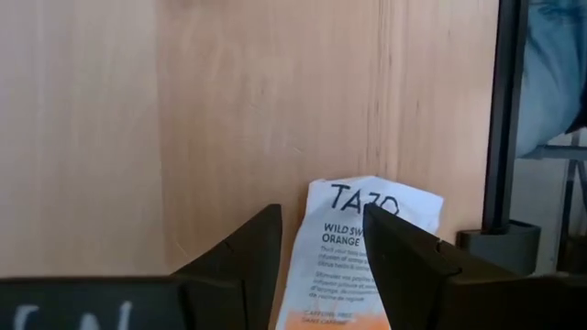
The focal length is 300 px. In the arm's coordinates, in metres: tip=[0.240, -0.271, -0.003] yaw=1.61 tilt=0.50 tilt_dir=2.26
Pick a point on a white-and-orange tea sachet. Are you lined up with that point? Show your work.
White-and-orange tea sachet: pixel (353, 247)
Going straight down, the gripper lands at: (323, 219)
Gap right in the image ~ 0.011 m
Gap up in the image ~ -0.010 m
Image right, in the arm's axes = (cos(yaw), sin(yaw)) = (cos(1.61), sin(1.61)) = (-0.039, 0.999)
Image up, in the arm's axes = (-sin(yaw), cos(yaw)) = (-0.999, -0.039)
Move = gap right * image right + gap up * image up = 0.011 * (-0.039, 0.999) + (-0.010) * (-0.999, -0.039) = (0.010, 0.011) m
New position = tip + move = (0.240, -0.271) + (0.010, 0.011) = (0.250, -0.260) m
Length of the move = sqrt(0.010**2 + 0.011**2) = 0.015 m
Lined up (within 0.02 m)? 0.015 < 0.02, so yes
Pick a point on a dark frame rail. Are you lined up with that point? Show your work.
Dark frame rail: pixel (503, 119)
Going straight down, the gripper lands at: (323, 219)
Gap right in the image ~ 0.092 m
Gap up in the image ~ 0.039 m
Image right, in the arm's axes = (cos(yaw), sin(yaw)) = (cos(1.61), sin(1.61)) = (-0.039, 0.999)
Image up, in the arm's axes = (-sin(yaw), cos(yaw)) = (-0.999, -0.039)
Move = gap right * image right + gap up * image up = 0.092 * (-0.039, 0.999) + 0.039 * (-0.999, -0.039) = (-0.043, 0.090) m
New position = tip + move = (0.240, -0.271) + (-0.043, 0.090) = (0.197, -0.181) m
Length of the move = sqrt((-0.043)**2 + 0.090**2) = 0.100 m
Lined up (within 0.02 m)? 0.100 >= 0.02, so no
